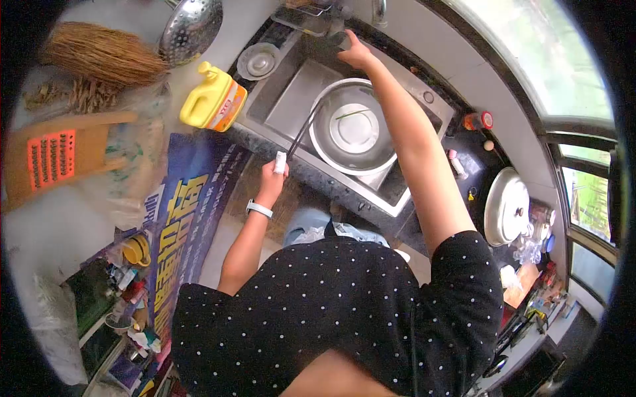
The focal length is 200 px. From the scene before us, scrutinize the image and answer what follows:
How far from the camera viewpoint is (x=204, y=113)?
377 millimetres

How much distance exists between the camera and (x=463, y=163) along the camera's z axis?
580 mm

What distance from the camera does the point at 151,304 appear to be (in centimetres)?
61.4

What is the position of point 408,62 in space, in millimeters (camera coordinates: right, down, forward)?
(307, -435, 500)

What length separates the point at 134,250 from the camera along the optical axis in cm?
45.1

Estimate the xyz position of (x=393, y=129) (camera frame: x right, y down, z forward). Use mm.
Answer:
(132, -113, 306)

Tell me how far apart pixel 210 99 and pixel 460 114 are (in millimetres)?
767

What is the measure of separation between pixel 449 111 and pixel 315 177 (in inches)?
20.58

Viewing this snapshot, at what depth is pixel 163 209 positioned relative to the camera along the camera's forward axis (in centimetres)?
54.7

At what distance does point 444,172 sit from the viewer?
0.23 m

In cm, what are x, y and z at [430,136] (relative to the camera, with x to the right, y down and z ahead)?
(17.0, -8.8, 25.2)

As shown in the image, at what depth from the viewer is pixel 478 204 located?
601 millimetres

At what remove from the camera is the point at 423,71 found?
0.49m

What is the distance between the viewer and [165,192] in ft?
1.71
